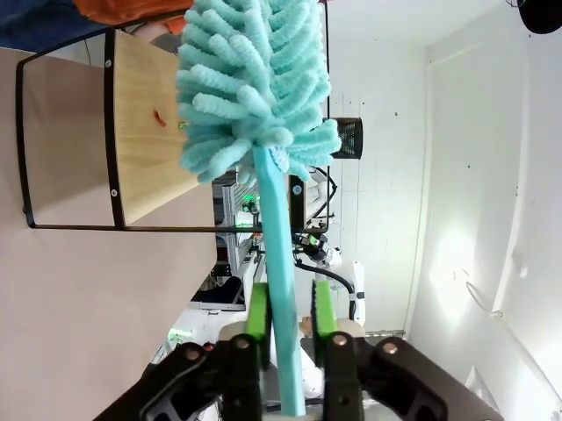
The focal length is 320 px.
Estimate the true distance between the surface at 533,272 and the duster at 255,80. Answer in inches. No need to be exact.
Looks like 91 inches.

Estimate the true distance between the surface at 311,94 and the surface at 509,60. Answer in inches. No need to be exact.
Looks like 100 inches.

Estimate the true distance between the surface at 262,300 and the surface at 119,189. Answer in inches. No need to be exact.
Looks like 9 inches.

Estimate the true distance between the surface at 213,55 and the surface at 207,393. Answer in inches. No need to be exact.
Looks like 5 inches.

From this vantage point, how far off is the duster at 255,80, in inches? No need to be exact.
I'd say 5 inches.

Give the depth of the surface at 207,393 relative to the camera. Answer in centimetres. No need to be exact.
Somewhere near 10 centimetres.

